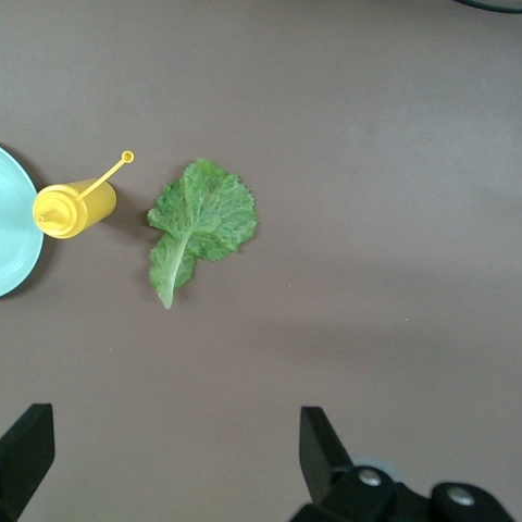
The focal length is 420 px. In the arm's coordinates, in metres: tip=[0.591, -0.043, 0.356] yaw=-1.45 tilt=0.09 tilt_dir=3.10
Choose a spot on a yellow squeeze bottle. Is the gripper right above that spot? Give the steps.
Yellow squeeze bottle: pixel (66, 209)
Going straight down, the gripper lands at: (200, 254)
Gap right in the image ≈ -0.108 m
Gap up in the image ≈ 0.065 m
Image right, in the arm's axes = (cos(yaw), sin(yaw)) = (cos(-1.45), sin(-1.45)) = (0.121, -0.993)
Image up, in the arm's axes = (-sin(yaw), cos(yaw)) = (0.993, 0.121)
Move = gap right × image right + gap up × image up = -0.108 × (0.121, -0.993) + 0.065 × (0.993, 0.121) = (0.051, 0.115) m
Target = tip + move = (0.591, -0.043) + (0.051, 0.115) = (0.642, 0.072) m
Length of the move = √(0.051² + 0.115²) = 0.126 m
Lined up (within 0.02 m)? 0.126 ≥ 0.02, so no
